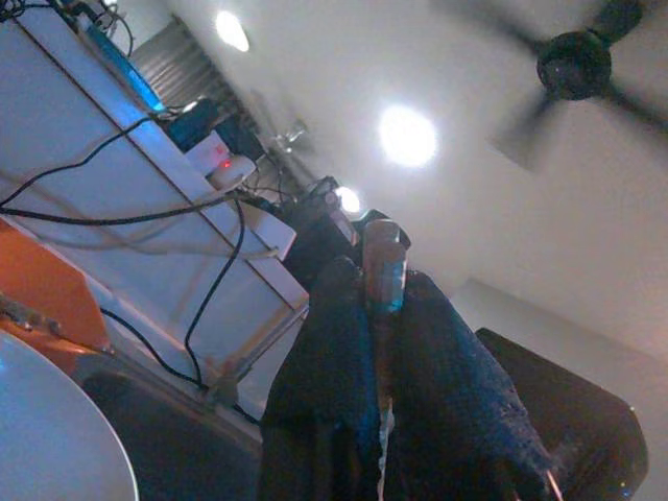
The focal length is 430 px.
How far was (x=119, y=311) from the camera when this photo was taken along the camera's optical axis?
53.5 centimetres

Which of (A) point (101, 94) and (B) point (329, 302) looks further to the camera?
(A) point (101, 94)

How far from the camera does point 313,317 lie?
7.5 cm

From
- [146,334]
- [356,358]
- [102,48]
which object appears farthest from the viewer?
[146,334]

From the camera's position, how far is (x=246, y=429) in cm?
65.1

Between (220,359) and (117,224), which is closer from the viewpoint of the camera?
(117,224)

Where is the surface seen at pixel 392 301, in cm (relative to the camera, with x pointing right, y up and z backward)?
(1.1, -0.9, -7.9)

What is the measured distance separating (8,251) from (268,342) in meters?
0.347

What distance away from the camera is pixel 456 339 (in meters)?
0.069

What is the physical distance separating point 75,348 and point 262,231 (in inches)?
11.86

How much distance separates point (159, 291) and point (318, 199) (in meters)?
0.350

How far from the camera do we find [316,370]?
63mm

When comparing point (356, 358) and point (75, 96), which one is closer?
point (356, 358)

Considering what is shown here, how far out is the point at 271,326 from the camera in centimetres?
66.1

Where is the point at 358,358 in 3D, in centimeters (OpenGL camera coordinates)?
(0.4, -1.6, -6.5)

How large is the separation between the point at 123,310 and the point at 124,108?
0.251m

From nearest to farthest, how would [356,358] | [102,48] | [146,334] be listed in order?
[356,358]
[102,48]
[146,334]

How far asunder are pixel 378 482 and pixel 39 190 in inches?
20.80

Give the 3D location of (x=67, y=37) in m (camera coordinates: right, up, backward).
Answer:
(-0.277, 0.226, -0.430)

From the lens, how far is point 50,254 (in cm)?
41.6

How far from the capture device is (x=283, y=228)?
1.956 ft

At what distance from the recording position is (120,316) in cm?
53.6

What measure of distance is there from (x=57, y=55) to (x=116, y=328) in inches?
12.45
